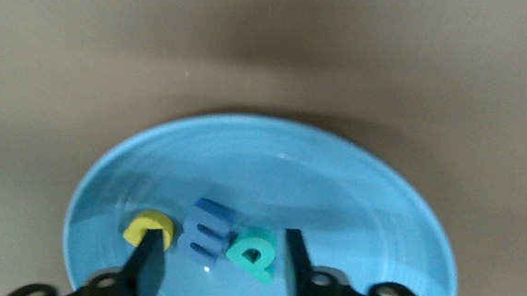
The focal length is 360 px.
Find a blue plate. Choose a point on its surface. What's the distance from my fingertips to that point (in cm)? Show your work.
Where the fingertips would meet: pixel (223, 246), depth ≈ 16.4 cm
Blue plate: pixel (287, 173), depth ≈ 17.6 cm
Ahead = object depth − fingertip depth = 17.6 − 16.4 = 1.2 cm
Right of the fingertips ≈ 3.0 cm
Down from the fingertips ≈ -3.1 cm
Distance = √(ahead² + right² + down²) = √(1.2² + 3.0² + (-3.1)²) = 4.5 cm
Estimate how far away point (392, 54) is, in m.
0.152
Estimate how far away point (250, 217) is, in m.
0.190
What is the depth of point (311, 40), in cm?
15.5
